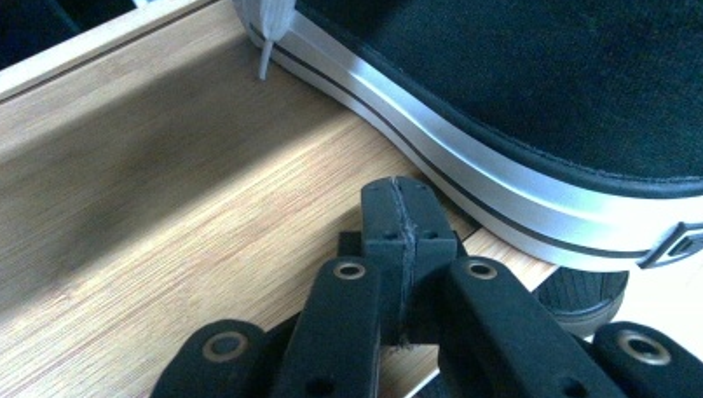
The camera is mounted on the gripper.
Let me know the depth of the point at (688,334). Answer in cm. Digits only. 24.5
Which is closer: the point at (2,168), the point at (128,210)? point at (128,210)
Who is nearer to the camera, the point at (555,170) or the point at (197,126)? point at (555,170)
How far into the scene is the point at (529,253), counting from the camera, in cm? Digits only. 11.2
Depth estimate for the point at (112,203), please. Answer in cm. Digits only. 14.1
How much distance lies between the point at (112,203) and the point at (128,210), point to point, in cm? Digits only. 0.9
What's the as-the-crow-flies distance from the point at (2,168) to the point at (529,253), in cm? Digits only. 20.9
